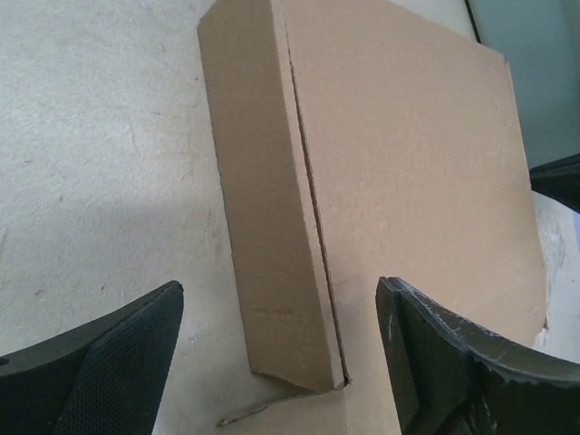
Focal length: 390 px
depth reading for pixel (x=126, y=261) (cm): 16.7
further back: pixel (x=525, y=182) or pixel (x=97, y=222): pixel (x=525, y=182)
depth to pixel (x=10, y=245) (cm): 14.2
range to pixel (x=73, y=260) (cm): 15.4
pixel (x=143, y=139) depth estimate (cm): 17.9
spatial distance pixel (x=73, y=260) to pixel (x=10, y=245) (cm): 2.1
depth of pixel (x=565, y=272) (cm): 55.1
